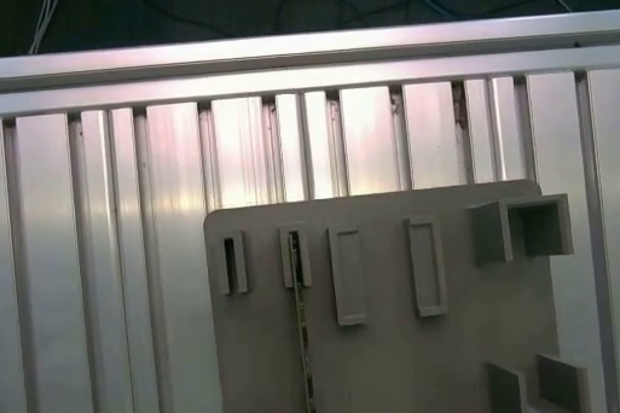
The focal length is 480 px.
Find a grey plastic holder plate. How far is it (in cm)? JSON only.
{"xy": [409, 320], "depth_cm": 28.7}
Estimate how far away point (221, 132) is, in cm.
29.4
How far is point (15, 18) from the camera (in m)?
1.112
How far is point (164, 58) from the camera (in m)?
0.292
